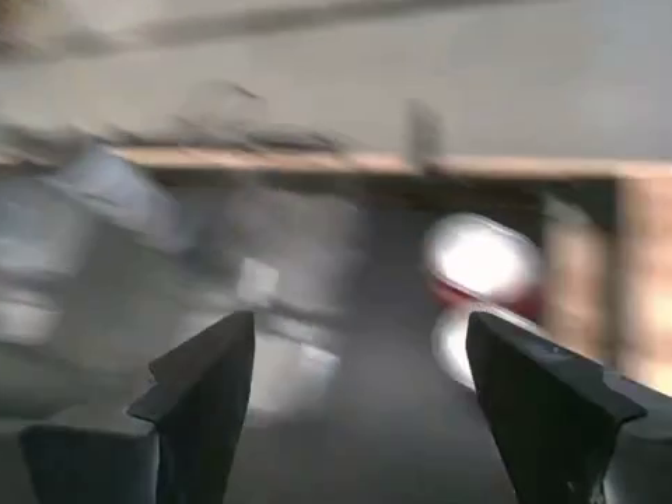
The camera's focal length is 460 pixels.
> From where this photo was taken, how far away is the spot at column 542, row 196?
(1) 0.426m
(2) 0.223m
1
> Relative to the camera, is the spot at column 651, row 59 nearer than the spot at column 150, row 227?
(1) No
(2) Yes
1
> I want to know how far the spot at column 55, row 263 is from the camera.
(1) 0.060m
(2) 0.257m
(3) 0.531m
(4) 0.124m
3
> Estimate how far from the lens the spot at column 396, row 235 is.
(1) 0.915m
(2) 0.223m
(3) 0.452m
3
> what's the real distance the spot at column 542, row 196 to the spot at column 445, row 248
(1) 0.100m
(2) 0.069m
1
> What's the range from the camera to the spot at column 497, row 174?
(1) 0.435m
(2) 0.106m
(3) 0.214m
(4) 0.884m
1
